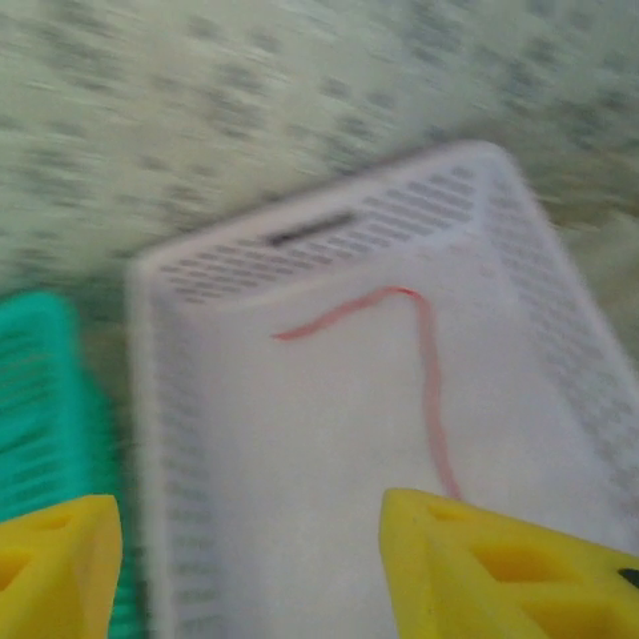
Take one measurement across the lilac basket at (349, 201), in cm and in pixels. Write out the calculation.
Real size ≈ 26.1 cm
Edges: (137, 462), (618, 342)
Size in the image = √((618 − 137)² + (462 − 342)²) = 496 px
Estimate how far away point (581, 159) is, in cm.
39.0
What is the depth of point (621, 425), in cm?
25.8
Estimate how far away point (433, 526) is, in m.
0.075
